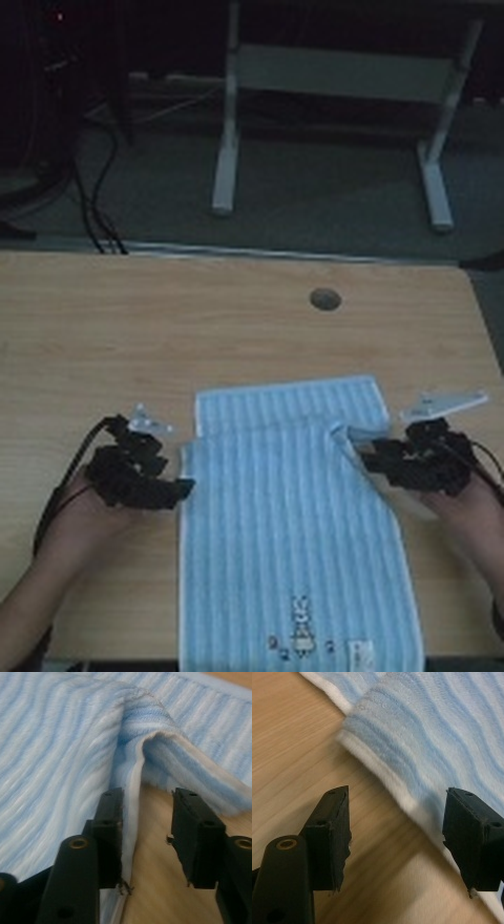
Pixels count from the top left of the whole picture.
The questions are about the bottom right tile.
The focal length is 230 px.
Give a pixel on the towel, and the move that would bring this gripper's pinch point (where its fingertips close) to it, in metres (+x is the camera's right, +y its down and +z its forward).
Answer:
[496,739], offset (0.067, -0.045, 0.033)

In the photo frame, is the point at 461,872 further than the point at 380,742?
No

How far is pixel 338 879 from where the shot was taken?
0.257ft

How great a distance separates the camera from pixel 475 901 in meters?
0.116

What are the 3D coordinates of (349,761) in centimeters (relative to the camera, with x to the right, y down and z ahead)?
(-1.6, -2.0, 12.9)

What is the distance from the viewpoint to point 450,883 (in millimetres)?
117

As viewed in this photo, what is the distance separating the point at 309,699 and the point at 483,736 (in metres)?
0.111

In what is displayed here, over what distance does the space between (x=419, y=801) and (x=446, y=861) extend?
1.36 inches

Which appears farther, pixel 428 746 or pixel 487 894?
pixel 428 746

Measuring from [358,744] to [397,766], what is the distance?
2.5cm

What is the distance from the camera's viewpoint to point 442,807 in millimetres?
126

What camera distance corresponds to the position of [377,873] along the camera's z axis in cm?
11.2

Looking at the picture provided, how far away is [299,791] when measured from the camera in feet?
0.390

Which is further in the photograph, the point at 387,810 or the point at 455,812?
the point at 387,810

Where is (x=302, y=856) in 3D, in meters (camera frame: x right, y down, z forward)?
(-0.021, 0.016, 0.063)

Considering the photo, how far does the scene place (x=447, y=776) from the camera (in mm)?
132

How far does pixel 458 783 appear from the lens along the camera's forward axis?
0.132m

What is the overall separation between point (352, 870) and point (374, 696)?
0.104m
